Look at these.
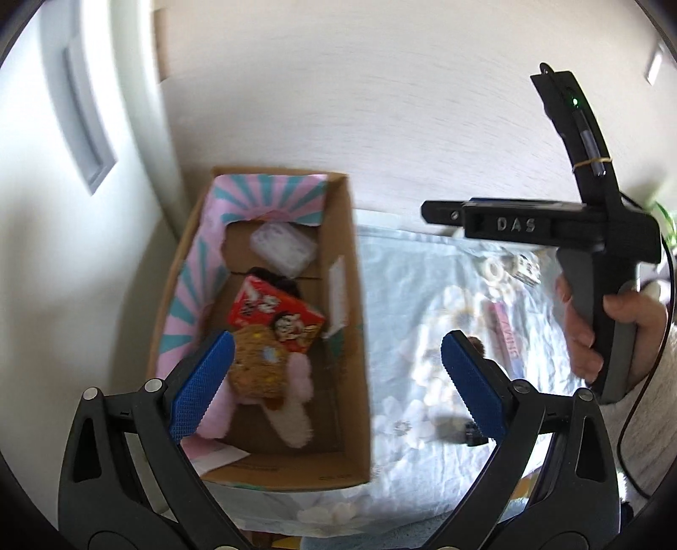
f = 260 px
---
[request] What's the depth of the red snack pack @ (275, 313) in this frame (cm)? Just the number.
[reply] 24.6
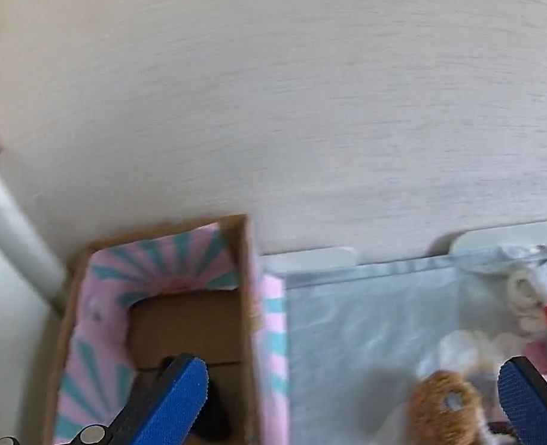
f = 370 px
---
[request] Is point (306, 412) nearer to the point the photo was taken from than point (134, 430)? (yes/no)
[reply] No
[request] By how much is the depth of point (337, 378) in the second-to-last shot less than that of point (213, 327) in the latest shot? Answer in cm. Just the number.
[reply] 11.3
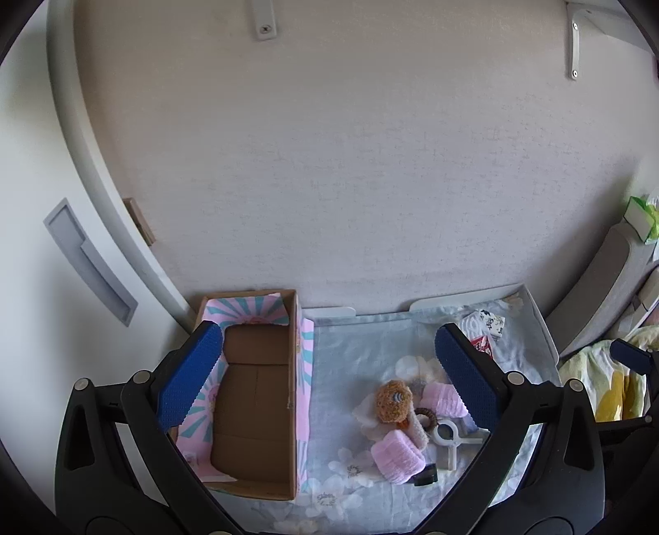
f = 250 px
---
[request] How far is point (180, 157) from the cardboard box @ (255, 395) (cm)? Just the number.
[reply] 37.4
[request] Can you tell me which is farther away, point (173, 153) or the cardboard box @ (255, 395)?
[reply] cardboard box @ (255, 395)
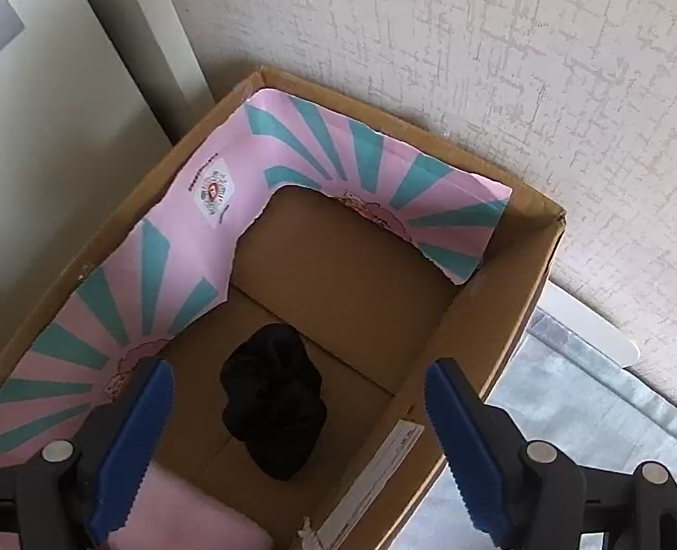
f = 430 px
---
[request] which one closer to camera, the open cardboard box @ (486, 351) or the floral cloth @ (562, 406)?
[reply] open cardboard box
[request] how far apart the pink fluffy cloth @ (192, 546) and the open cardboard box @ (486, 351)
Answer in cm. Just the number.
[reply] 18.0
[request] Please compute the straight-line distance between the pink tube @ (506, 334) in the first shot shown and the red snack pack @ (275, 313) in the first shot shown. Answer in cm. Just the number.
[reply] 33.0
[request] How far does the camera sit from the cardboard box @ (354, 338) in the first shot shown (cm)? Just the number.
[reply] 21.0
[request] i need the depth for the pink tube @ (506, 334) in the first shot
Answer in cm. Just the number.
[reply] 32.6
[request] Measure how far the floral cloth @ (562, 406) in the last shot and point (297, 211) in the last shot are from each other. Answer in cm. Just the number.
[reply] 20.0
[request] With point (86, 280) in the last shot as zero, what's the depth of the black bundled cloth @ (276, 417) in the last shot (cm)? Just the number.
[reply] 3.3
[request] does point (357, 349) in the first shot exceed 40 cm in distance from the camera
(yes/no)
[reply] No
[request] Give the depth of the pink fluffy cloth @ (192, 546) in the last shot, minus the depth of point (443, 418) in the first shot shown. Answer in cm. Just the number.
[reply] -6.9
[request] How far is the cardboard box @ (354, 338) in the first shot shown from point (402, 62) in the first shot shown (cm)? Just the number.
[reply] 25.8
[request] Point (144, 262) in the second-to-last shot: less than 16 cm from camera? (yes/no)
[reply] No
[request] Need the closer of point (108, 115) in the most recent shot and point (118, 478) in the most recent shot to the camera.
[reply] point (118, 478) in the most recent shot
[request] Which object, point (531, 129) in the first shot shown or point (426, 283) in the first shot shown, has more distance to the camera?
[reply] point (426, 283) in the first shot shown
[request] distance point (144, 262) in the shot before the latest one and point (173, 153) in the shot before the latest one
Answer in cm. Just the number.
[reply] 16.9
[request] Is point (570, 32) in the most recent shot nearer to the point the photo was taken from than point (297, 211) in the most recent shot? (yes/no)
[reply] Yes
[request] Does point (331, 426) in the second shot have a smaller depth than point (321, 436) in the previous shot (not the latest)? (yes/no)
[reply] Yes
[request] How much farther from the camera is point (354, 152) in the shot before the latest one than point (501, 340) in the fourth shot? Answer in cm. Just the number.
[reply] 9.4
